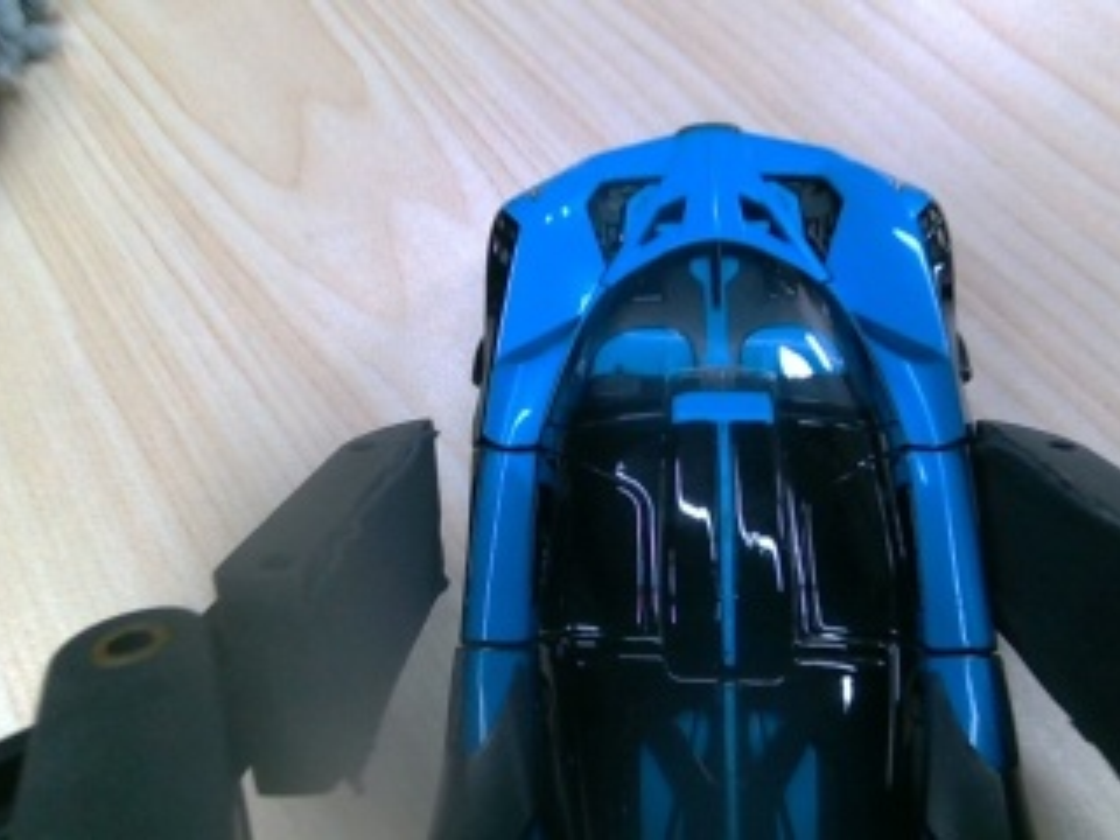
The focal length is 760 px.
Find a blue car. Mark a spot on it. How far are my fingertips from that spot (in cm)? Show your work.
Where the fingertips would meet: at (696, 463), depth ≈ 11.2 cm
Blue car: at (726, 680), depth ≈ 6.8 cm
Ahead = object depth − fingertip depth = 6.8 − 11.2 = -4.4 cm
Right of the fingertips ≈ -0.1 cm
Down from the fingertips ≈ 1.7 cm
Total distance = √(ahead² + right² + down²) = √((-4.4)² + (-0.1)² + 1.7²) = 4.7 cm
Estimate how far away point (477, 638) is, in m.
0.077
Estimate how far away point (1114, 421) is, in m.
0.119
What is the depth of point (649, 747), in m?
0.068
